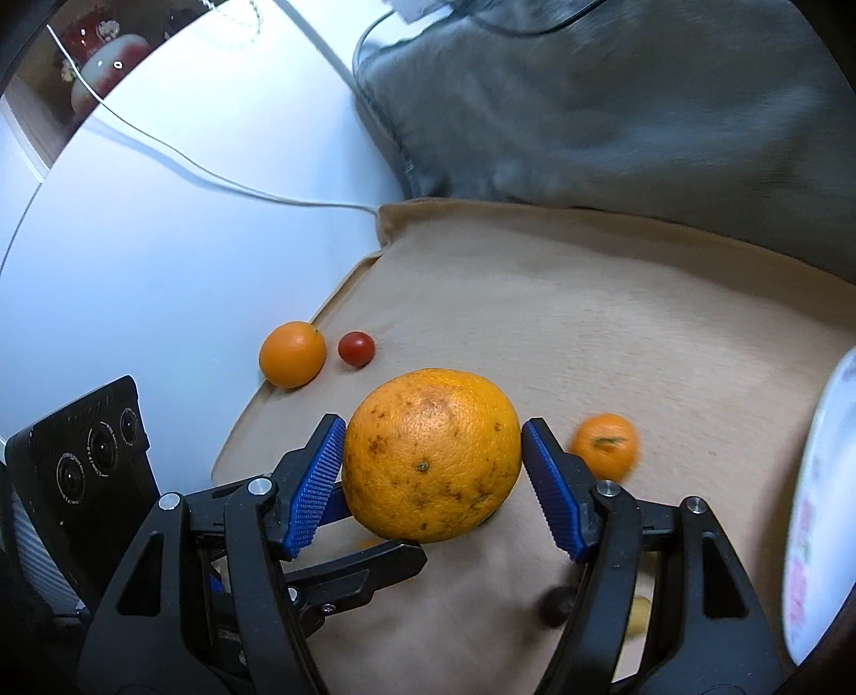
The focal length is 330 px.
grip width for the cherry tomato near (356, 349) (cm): 3.5
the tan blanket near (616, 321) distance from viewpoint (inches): 7.6
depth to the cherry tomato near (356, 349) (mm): 286
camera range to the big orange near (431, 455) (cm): 9.6
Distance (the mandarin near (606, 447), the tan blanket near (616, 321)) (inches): 3.7
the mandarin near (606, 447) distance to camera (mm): 135
